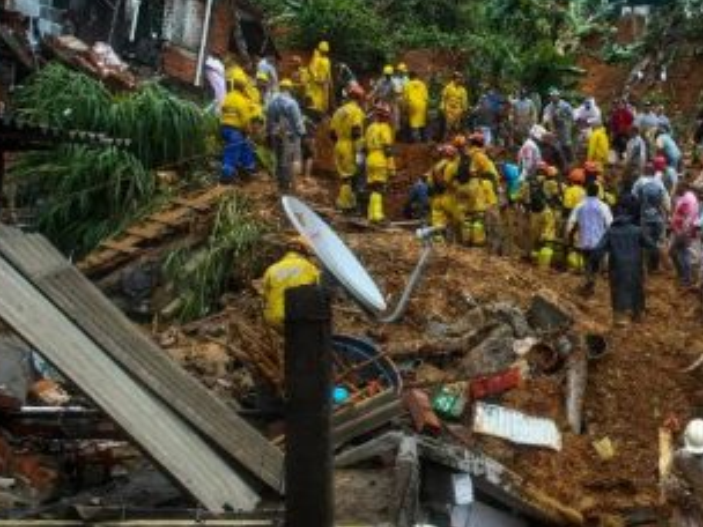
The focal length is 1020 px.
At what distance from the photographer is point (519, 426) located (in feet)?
28.4

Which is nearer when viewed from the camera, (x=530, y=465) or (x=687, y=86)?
(x=530, y=465)

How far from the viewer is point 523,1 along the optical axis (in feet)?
107

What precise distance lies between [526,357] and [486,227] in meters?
4.28

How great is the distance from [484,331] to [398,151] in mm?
8443

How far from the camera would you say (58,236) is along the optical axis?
13309mm

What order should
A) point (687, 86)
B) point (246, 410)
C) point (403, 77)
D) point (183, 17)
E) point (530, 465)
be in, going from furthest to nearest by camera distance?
1. point (687, 86)
2. point (183, 17)
3. point (403, 77)
4. point (530, 465)
5. point (246, 410)

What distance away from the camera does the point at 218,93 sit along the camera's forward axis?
22452mm

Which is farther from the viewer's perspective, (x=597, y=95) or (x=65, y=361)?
(x=597, y=95)

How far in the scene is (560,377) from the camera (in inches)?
373

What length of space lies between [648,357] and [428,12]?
83.7 ft

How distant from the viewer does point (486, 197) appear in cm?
1337

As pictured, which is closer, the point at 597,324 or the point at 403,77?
the point at 597,324

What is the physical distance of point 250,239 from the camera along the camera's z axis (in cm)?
1172

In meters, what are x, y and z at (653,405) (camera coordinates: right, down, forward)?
(2.92, 1.39, 9.64)

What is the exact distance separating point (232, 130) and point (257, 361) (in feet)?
26.9

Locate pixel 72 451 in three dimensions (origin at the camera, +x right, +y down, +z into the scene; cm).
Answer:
(-161, 111, 649)

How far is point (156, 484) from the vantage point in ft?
17.6

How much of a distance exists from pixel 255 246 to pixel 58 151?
11.1 feet

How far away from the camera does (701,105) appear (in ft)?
92.8

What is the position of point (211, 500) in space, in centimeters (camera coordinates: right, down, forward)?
(-52, 90, 409)

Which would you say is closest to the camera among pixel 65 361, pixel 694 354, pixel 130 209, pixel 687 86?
pixel 65 361

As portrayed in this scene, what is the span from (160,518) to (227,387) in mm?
4712
